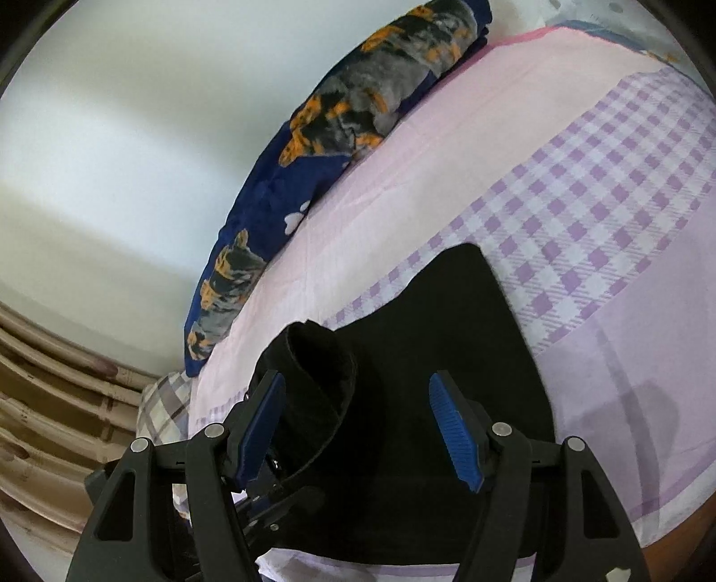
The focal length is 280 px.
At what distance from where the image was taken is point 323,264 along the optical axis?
1.211 feet

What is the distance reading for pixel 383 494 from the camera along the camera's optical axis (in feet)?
0.53

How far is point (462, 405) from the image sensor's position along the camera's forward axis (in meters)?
0.09

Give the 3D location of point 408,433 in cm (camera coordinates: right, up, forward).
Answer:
(3.7, -9.0, 17.4)

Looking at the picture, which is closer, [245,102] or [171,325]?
[245,102]

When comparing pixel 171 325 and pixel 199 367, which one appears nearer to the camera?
pixel 199 367

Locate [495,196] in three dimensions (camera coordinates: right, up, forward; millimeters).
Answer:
(119, 91, 200)

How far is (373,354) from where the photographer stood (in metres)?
0.22

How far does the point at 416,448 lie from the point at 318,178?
0.39 m

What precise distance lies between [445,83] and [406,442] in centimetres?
46.7

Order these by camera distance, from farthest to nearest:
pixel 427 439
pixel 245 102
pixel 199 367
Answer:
1. pixel 199 367
2. pixel 245 102
3. pixel 427 439

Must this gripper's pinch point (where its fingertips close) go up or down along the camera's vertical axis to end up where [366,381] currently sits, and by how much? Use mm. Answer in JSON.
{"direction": "down", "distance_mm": 25}

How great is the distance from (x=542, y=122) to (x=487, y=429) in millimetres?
277

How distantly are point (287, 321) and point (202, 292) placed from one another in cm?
28.9

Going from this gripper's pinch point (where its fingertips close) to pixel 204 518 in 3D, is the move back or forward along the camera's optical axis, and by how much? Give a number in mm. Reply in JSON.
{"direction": "back", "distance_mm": 90}

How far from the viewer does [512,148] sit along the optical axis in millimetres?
198

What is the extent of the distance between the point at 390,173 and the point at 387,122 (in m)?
0.11

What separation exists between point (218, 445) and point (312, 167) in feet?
1.33

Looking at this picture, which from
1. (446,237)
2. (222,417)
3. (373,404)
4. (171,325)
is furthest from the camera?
(171,325)

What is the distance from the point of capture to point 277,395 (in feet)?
0.34

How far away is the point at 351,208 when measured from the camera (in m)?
0.36

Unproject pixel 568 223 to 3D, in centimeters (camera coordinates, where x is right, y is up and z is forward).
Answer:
(14.7, 5.5, 14.2)

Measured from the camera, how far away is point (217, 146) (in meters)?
0.43

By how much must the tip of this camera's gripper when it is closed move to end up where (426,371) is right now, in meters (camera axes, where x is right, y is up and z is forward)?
(0.049, -0.011, 0.055)

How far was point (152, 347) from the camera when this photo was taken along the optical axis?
0.85 metres

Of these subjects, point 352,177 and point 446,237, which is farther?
point 352,177

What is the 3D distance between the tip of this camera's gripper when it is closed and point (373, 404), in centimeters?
8.3
